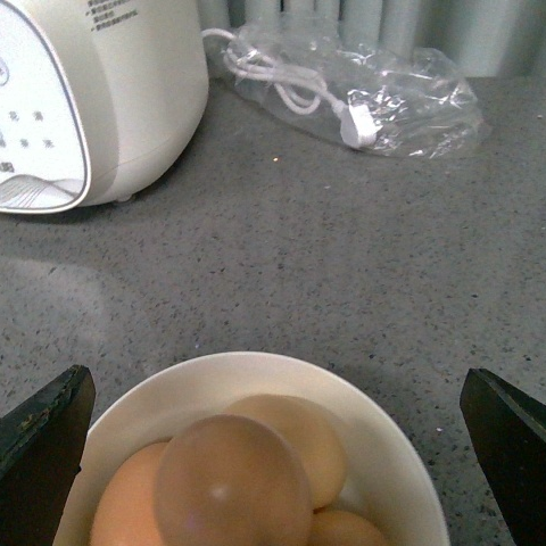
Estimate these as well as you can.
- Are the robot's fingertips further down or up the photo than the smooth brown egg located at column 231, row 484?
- Up.
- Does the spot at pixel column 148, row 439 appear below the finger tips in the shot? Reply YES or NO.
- YES.
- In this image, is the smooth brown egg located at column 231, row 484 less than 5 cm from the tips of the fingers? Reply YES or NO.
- YES.
